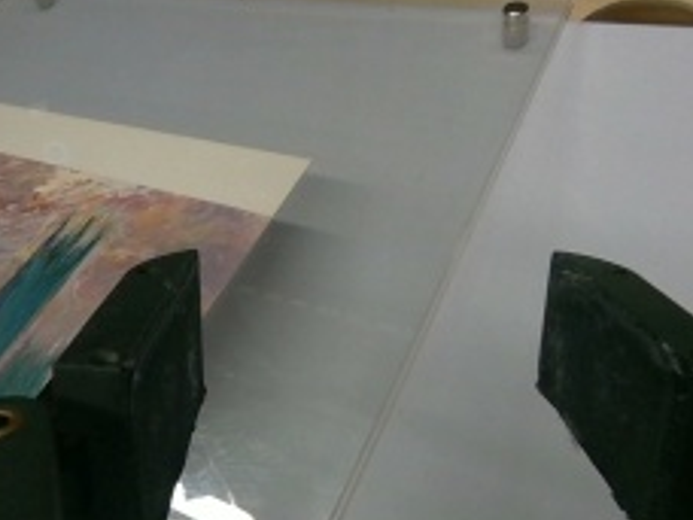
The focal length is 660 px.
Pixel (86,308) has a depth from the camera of 6.0 inches.
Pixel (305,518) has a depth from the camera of 6.1 inches.
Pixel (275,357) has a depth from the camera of 7.0 inches.
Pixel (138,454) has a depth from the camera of 2.7 inches.
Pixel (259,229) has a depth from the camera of 6.4 inches.
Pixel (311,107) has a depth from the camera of 8.9 inches.
